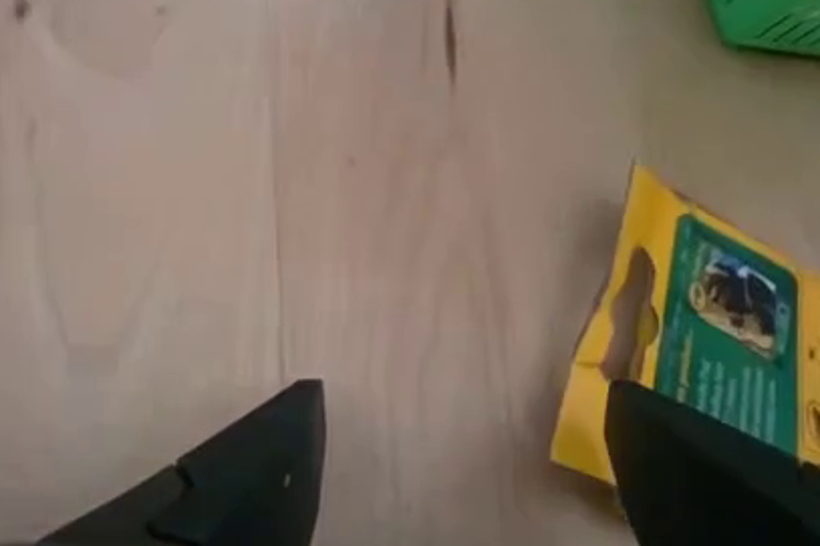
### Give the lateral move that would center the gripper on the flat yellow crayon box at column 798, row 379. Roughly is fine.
right 7 centimetres

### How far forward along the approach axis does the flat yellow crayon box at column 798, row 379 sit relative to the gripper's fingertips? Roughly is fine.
about 3 centimetres

